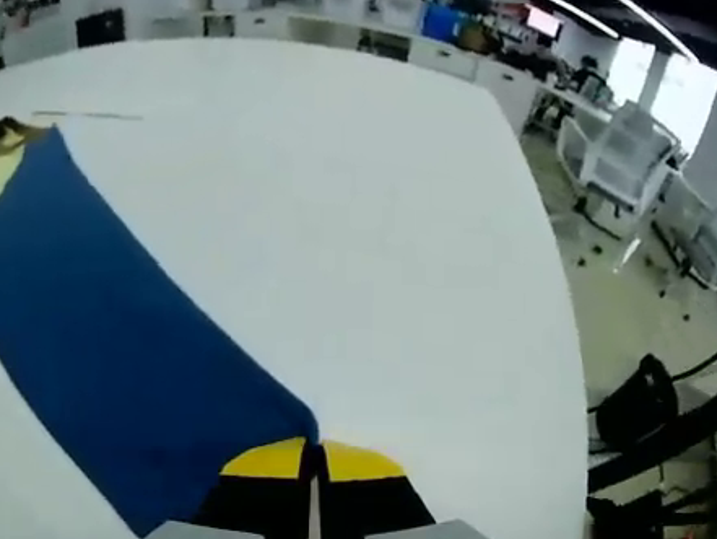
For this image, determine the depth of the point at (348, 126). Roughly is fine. 353 millimeters
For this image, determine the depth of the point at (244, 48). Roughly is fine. 643 millimeters
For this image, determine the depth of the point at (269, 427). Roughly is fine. 124 millimeters
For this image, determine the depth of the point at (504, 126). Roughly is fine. 512 millimeters
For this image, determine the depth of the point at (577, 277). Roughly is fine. 1640 millimeters
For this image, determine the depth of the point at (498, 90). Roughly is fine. 1740 millimeters
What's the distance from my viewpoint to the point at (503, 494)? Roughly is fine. 120 millimeters
